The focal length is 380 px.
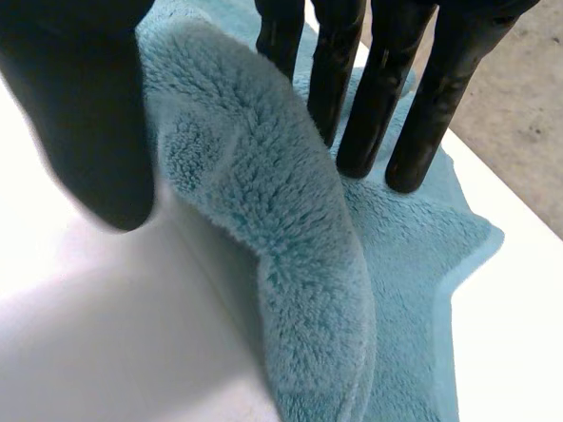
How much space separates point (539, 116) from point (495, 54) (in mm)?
107

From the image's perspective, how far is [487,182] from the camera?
0.526 meters

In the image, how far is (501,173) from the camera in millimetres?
559

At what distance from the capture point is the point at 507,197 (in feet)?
1.740

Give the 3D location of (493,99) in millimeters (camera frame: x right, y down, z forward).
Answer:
(310, -164, 548)

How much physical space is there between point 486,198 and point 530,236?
0.240 feet

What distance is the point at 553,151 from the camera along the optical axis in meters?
0.516

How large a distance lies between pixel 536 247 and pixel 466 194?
0.114 m

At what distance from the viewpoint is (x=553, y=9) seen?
1.599 ft

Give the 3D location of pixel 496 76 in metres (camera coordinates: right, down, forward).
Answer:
(0.311, -0.195, 0.540)

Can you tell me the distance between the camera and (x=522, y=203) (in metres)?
0.541

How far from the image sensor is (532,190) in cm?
54.0

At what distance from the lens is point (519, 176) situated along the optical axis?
0.546 meters

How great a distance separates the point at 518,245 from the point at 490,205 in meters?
0.060

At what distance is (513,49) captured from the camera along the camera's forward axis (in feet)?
1.713

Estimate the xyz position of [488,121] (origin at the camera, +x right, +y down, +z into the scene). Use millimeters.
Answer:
(308, -134, 558)
